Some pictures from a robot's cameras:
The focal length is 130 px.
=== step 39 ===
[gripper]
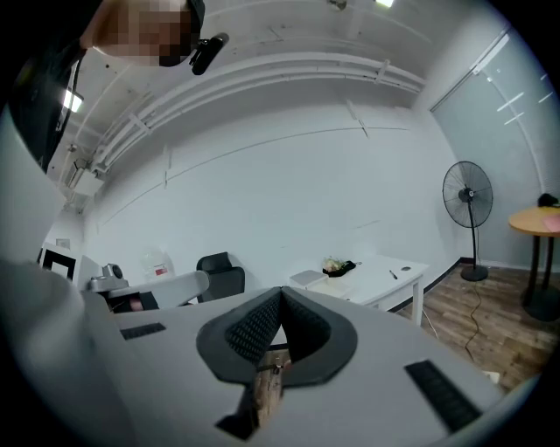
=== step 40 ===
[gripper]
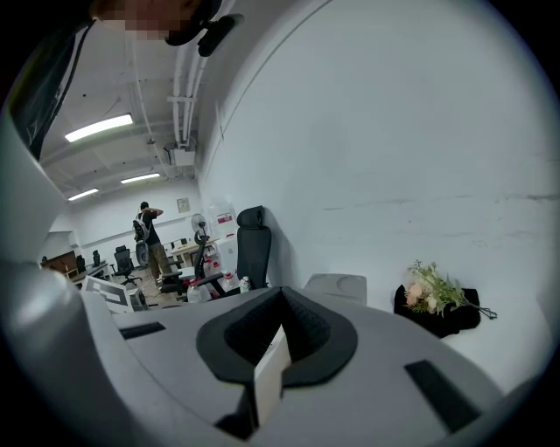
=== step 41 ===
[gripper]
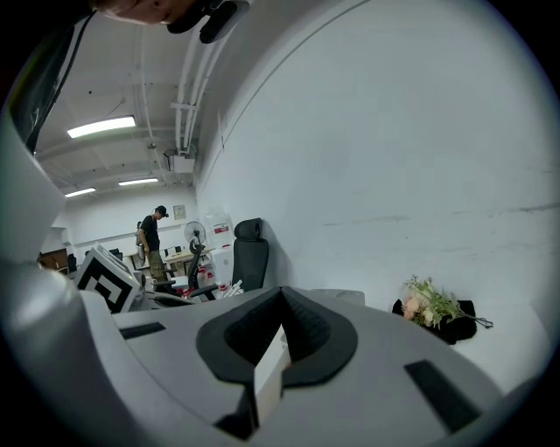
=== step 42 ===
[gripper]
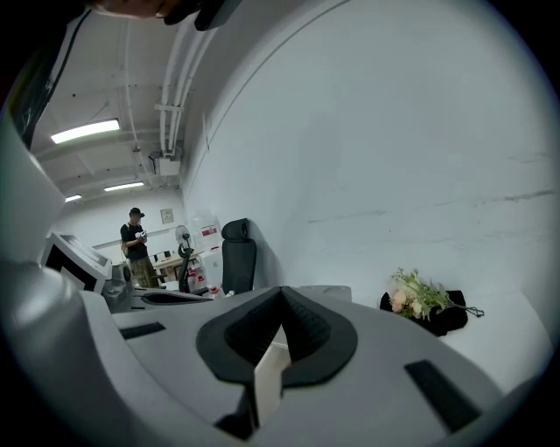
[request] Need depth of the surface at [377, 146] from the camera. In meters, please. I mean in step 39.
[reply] Its depth is about 1.26 m.
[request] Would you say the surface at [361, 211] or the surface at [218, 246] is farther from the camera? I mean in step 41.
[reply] That's the surface at [218, 246].
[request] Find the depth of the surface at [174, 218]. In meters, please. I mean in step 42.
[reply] Somewhere near 3.94 m.
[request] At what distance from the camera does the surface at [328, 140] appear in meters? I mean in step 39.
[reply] Somewhere near 1.29 m.
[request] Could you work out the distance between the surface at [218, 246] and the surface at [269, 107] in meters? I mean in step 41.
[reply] The distance is about 1.50 m.
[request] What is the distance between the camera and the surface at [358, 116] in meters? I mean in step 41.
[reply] Close to 0.38 m.
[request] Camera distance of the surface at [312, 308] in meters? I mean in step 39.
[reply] I'd say 0.07 m.
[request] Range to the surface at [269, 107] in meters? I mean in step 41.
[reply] The camera is 0.74 m from the surface at [269, 107].
